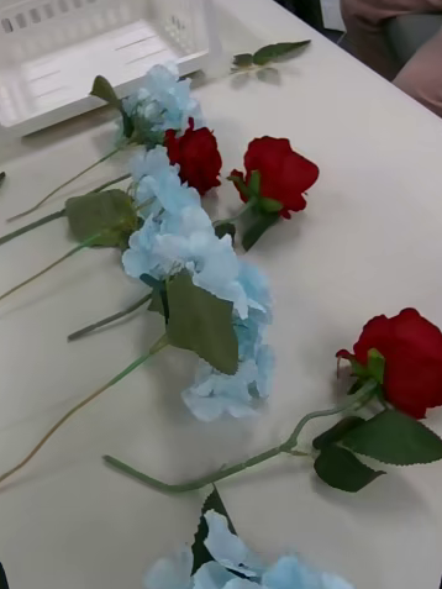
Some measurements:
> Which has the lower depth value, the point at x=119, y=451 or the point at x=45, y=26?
the point at x=119, y=451
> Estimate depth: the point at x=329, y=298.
48.0 centimetres
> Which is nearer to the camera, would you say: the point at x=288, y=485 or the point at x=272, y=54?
the point at x=288, y=485
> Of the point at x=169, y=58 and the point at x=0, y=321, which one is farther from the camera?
the point at x=169, y=58
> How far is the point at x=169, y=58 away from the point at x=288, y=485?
72.0 centimetres
